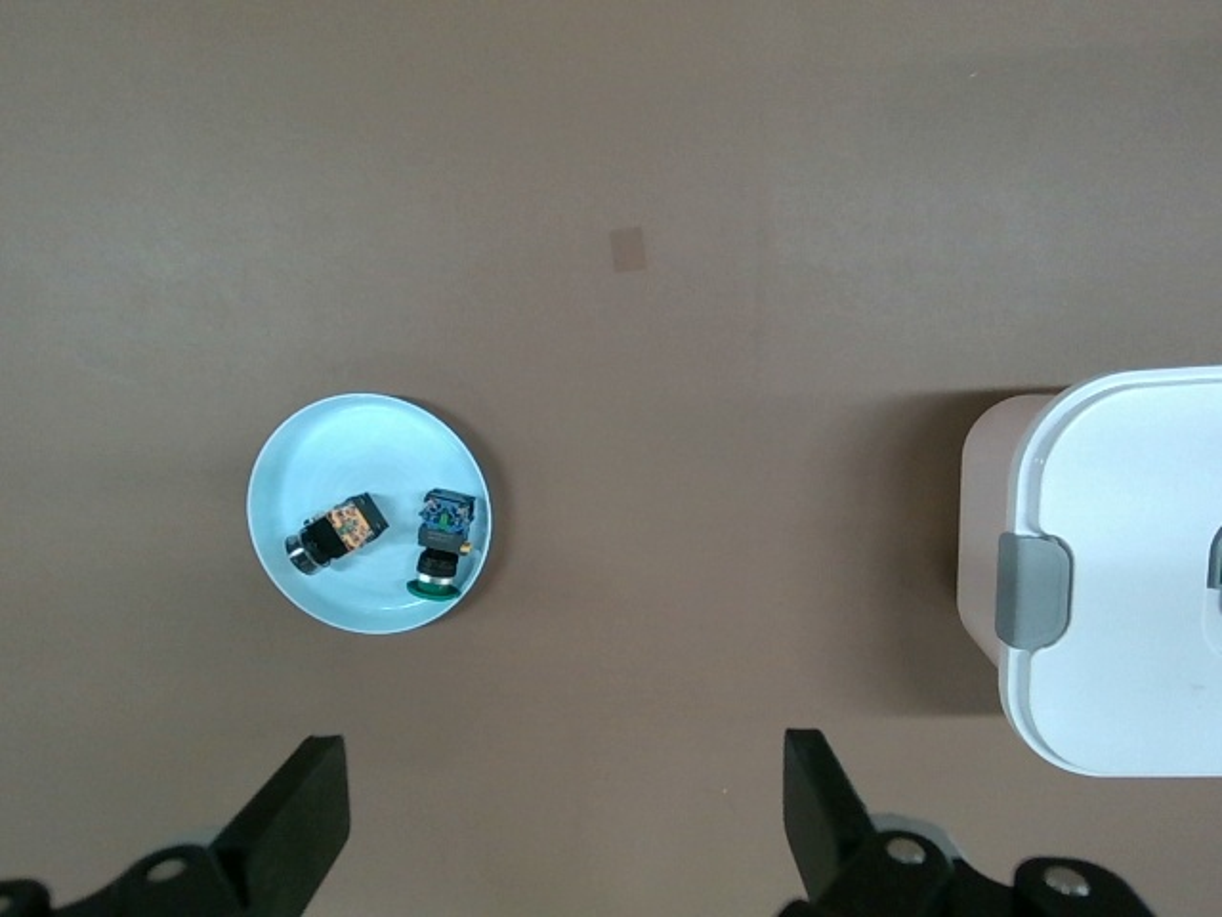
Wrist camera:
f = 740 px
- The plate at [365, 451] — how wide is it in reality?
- 186 millimetres
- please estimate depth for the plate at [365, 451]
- 562 millimetres
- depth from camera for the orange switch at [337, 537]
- 547 millimetres
